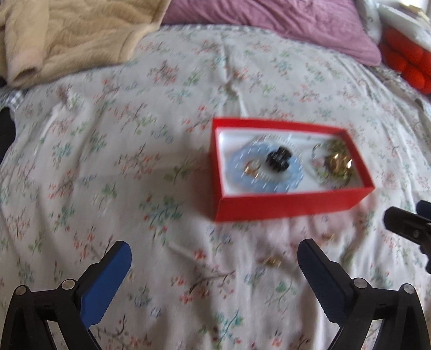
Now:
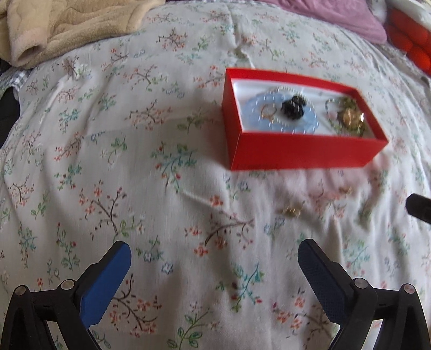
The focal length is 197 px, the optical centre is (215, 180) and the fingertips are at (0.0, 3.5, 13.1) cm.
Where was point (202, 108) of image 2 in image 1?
[189, 155]
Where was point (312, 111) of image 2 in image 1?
[298, 161]
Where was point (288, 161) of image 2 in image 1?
[271, 212]
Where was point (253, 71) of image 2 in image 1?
[239, 120]
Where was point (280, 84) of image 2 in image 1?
[267, 132]
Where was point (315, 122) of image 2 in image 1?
[299, 175]
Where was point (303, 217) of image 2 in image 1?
[283, 267]
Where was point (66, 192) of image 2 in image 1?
[61, 233]
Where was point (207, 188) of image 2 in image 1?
[191, 241]
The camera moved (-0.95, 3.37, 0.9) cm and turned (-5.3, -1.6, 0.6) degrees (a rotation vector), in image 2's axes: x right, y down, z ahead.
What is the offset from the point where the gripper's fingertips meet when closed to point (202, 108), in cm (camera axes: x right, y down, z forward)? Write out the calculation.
In image 1: (189, 155)
Lens distortion: too large to triangulate
Depth ~ 21.5 cm
Right of the camera ~ -1.5 cm
Down from the camera ~ -8.4 cm
From the fingertips = (right, down, depth) - fingertips = (-1.5, -8.4, 21.5) - (0.0, 3.5, 13.1) = (-1.5, -11.9, 8.4) cm
Is that point where the fingertips would close? no
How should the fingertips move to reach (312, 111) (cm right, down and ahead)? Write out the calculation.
In image 1: (298, 161)
Lens distortion: too large to triangulate
Depth ~ 17.6 cm
Right of the camera ~ 9.9 cm
Down from the camera ~ -7.2 cm
From the fingertips = (right, down, depth) - fingertips = (9.9, -7.2, 17.6) - (0.0, 3.5, 13.1) = (9.9, -10.7, 4.5) cm
Is that point where the fingertips would close? no
